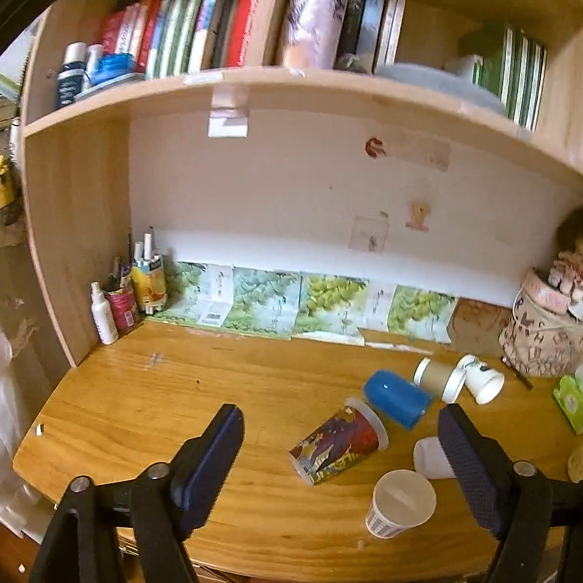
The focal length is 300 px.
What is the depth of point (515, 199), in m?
0.529
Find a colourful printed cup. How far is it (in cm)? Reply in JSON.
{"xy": [352, 433], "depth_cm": 36.3}
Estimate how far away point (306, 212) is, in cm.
57.0
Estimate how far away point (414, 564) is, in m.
0.283
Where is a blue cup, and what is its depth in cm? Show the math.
Pixel: (404, 402)
Endpoints: (384, 414), (406, 380)
Apparent span = sqrt((406 - 384)**2 + (414 - 380)**2) = 40 px
True span ~ 6.4 cm
Distance = focal length * true span / apparent span = 300 * 6.4 / 40 = 48.0 cm
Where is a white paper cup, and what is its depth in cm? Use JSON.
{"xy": [404, 497], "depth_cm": 29.2}
